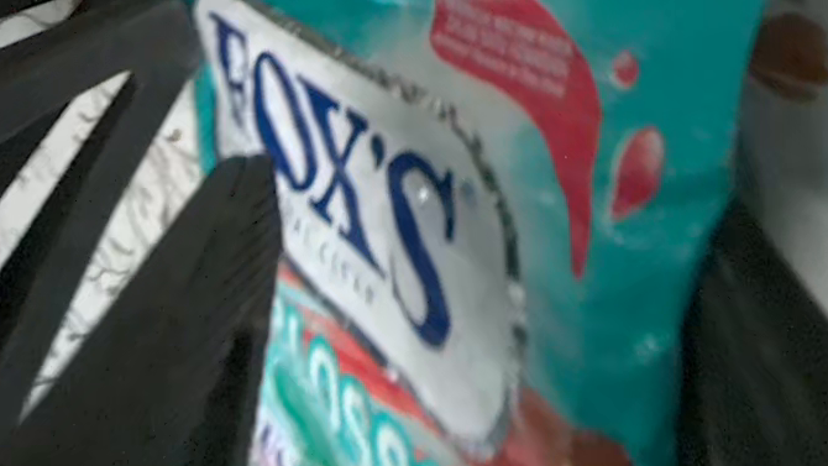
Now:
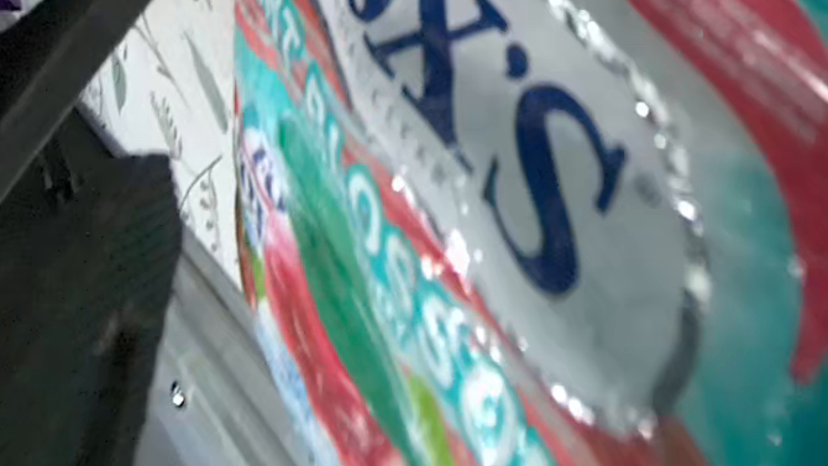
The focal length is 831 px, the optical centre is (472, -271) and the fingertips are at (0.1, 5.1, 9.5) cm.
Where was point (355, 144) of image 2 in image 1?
[313, 317]
